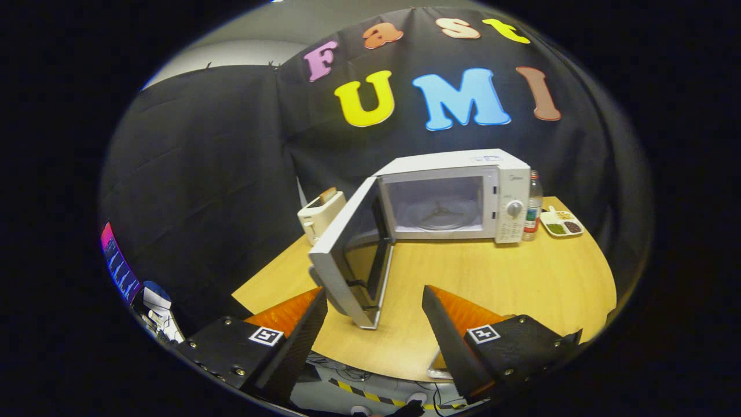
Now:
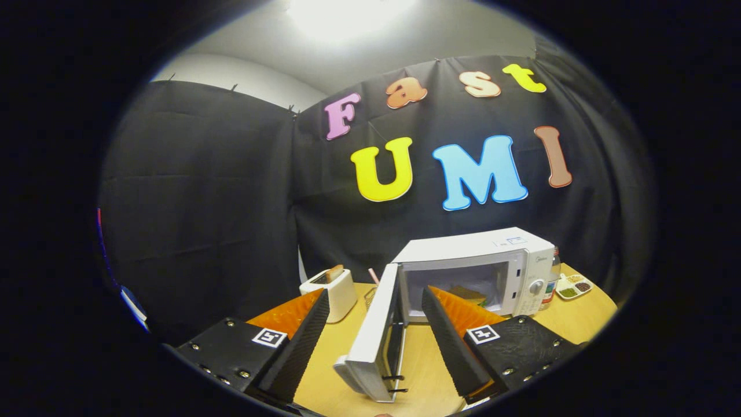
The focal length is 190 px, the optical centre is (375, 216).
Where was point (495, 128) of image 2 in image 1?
[475, 63]
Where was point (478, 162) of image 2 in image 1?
[458, 89]
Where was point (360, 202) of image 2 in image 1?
[347, 129]
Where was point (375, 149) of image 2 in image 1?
[356, 83]
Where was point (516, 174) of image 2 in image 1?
[498, 101]
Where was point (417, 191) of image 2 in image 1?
[400, 116]
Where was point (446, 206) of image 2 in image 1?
[428, 126]
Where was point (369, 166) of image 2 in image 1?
[352, 97]
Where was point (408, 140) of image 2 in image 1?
[388, 72]
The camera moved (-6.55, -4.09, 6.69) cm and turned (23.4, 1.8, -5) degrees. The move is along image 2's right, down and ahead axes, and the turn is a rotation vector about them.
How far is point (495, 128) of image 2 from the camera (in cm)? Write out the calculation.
In image 1: (475, 63)
Lens distortion: too large to triangulate
Estimated depth ≈ 59.5 cm
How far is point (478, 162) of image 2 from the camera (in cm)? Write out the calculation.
In image 1: (458, 89)
Lens distortion: too large to triangulate
Estimated depth ≈ 65.1 cm
